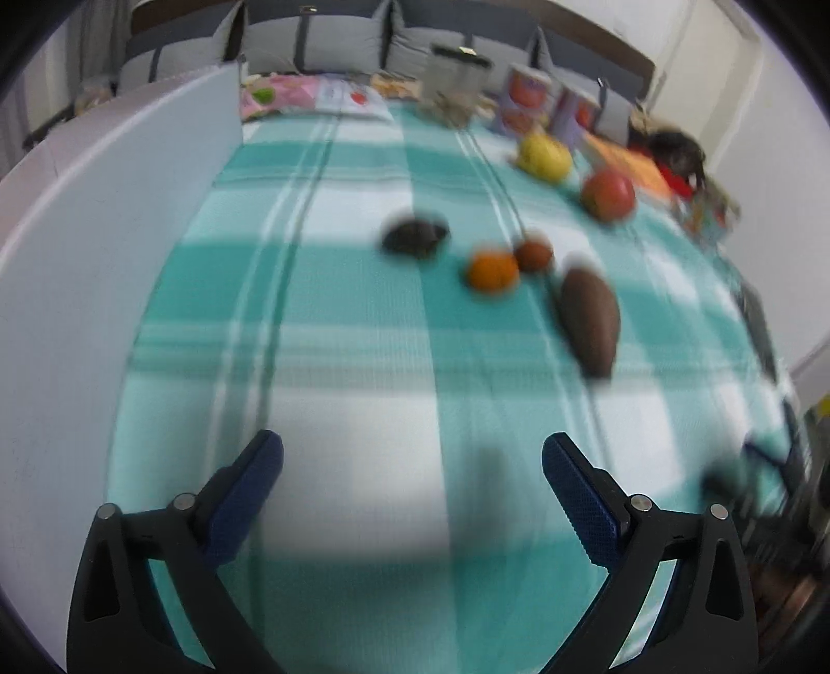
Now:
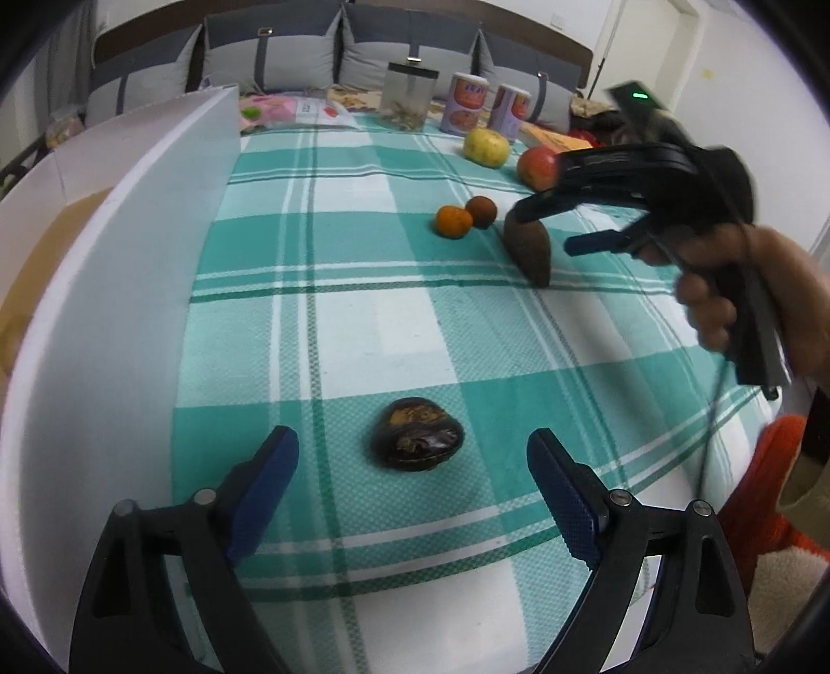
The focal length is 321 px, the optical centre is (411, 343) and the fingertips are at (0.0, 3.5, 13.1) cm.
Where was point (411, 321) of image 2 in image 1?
[403, 439]
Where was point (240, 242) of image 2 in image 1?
[199, 278]
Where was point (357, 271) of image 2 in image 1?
[339, 342]
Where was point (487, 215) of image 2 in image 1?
[538, 258]
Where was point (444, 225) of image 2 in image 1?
[481, 278]
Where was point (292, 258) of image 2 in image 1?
[256, 310]
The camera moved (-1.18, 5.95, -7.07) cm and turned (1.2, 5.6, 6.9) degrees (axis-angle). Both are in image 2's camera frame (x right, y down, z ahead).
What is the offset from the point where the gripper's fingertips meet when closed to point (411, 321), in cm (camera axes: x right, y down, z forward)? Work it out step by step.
In image 1: (403, 439)
Lens distortion: small
Corrected for the turn = (403, 439) rotated by (-1.2, -5.6, -6.9) degrees = (384, 449)
Disparity in y = 449 - 321 = 128 px
Pixels from centre = 449 - 343 = 106 px
Depth = (focal length * move down - pixels from centre * move ahead) / disparity = (321 * 5.95 - 106 * (-7.07)) / 128 = (1909.95 - (-749.42)) / 128 = 2659.37 / 128 = 20.8 cm
Right of the camera = (x - centre x) * depth / focal length = (411 - 411) * 20.8 / 321 = 0.0 cm
Down from the camera = (y - centre y) * depth / focal length = (321 - 343) * 20.8 / 321 = -1.4 cm
From the fingertips = (right, down, depth) - fingertips = (0.0, -1.4, 20.8) - (0.0, 3.5, 13.1) = (0.0, -4.9, 7.7) cm
Between the fingers? no
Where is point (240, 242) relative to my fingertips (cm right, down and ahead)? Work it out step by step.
In image 1: (199, 278)
Lens distortion: too large to triangulate
Estimated depth: about 22.0 cm
Right of the camera: about -13.5 cm
Down from the camera: about -8.0 cm
From the fingertips = (right, down, depth) - fingertips = (-13.5, -8.0, 22.0) - (0.0, 3.5, 13.1) = (-13.5, -11.5, 8.9) cm
Between the fingers? no
